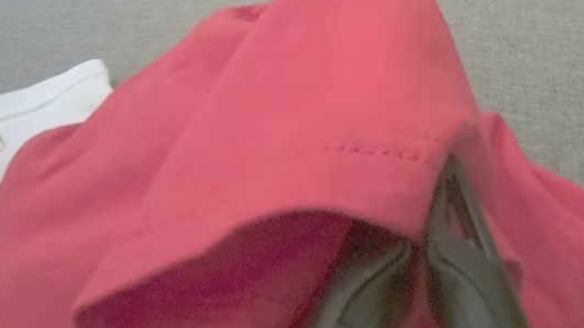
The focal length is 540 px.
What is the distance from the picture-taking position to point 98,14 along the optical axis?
1.169ft

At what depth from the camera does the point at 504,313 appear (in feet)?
0.216

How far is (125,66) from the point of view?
303 mm

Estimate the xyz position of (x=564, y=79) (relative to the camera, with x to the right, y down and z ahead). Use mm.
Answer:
(122, -38, 223)

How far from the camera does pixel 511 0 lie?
0.916 feet

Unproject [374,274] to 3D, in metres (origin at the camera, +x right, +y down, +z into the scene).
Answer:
(0.012, 0.016, 0.079)

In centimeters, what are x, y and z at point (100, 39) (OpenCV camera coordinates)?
(-10.6, -7.1, 33.1)

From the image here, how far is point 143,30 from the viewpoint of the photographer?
12.95 inches

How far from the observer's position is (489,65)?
24.1 centimetres

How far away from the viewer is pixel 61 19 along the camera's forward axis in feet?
1.186

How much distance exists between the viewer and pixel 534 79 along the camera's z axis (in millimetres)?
227

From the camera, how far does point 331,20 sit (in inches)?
4.98
